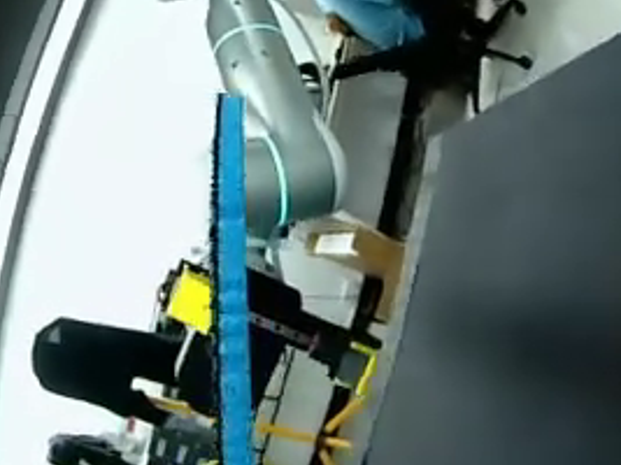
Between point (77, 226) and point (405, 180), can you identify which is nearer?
point (77, 226)

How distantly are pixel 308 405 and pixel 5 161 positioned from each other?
2.569 meters

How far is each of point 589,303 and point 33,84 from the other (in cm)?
316.9

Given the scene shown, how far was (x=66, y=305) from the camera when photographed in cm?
291.8

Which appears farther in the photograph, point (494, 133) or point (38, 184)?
point (38, 184)

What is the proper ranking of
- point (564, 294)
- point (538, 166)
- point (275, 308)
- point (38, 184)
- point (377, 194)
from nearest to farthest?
point (275, 308) < point (564, 294) < point (538, 166) < point (38, 184) < point (377, 194)

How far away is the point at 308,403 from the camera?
3227 millimetres

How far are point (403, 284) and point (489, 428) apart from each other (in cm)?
45.2

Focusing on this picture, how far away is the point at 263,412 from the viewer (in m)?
3.146

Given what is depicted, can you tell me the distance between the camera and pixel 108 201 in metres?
2.994

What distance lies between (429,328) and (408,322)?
0.098 metres

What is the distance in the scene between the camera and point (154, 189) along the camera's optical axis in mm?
3044

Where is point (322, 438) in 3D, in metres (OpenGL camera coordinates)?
(0.075, -0.986, -2.229)

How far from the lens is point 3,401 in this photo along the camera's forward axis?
9.308 feet

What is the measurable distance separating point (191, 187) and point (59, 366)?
1.496m

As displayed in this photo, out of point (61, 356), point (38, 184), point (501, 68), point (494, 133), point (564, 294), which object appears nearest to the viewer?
point (564, 294)

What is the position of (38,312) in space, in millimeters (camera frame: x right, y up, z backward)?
(-1806, -516, -2890)

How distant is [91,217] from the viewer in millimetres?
2973

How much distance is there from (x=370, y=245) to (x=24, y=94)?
2.306 metres

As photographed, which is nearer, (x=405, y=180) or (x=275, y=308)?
(x=275, y=308)

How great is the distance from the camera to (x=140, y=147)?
3045mm

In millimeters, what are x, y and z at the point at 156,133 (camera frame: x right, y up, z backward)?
(-987, 661, -3067)

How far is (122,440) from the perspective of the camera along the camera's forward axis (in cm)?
289.9
